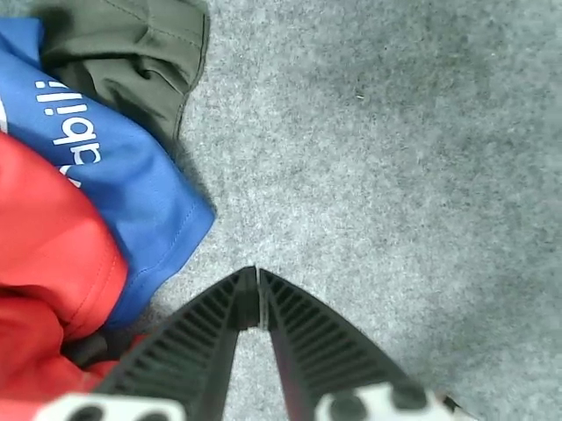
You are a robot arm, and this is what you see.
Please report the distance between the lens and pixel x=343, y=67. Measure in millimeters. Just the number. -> 208
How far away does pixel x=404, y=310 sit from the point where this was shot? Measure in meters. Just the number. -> 0.241
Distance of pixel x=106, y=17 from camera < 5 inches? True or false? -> False.
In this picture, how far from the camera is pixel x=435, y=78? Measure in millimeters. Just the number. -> 206
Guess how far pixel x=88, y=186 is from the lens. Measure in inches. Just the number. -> 7.6
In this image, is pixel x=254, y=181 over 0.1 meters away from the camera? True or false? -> True.
